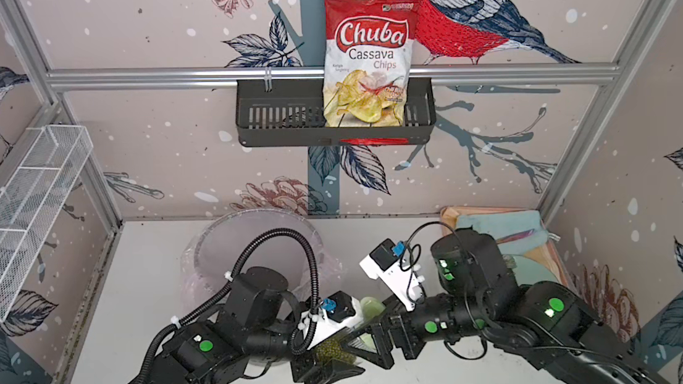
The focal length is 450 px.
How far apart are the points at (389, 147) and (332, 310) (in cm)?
68.6
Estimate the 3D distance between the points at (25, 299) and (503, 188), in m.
1.19
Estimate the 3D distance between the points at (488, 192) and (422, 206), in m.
0.18
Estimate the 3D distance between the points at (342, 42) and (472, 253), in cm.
57.1
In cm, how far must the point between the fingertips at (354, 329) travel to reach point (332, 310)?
8.9
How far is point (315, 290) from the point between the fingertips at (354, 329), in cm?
11.2
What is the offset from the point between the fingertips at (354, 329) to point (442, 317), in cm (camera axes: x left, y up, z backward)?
-9.7, 3.3, 10.2
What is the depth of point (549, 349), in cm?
44.9
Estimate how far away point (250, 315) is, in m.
0.55
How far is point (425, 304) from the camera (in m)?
0.57
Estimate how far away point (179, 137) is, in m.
1.11
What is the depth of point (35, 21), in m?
0.89
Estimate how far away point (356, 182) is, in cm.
121.7
